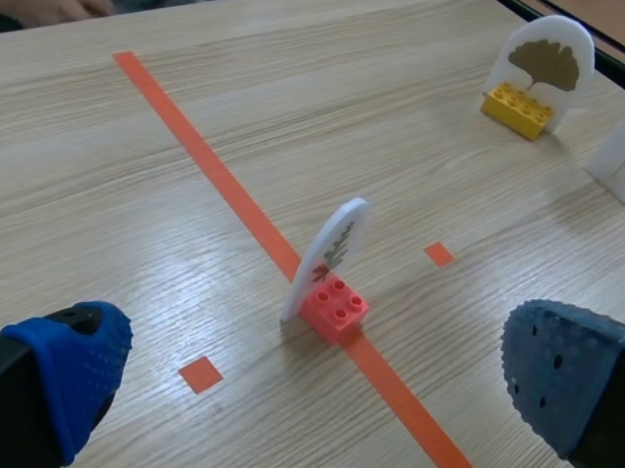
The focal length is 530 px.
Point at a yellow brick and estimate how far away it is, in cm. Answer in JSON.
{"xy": [508, 105], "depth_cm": 52.9}
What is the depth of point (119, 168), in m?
0.406
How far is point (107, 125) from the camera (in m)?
0.431
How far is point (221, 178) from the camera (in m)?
0.419
